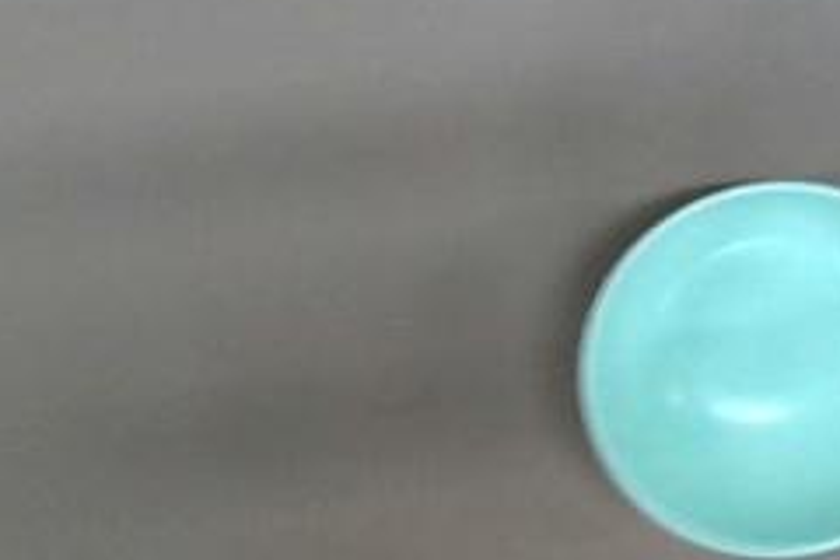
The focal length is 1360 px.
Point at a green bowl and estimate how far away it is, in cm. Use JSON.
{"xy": [778, 351], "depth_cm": 50.9}
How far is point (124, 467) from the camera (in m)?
0.538
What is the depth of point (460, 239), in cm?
51.1
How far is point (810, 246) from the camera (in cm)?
49.6
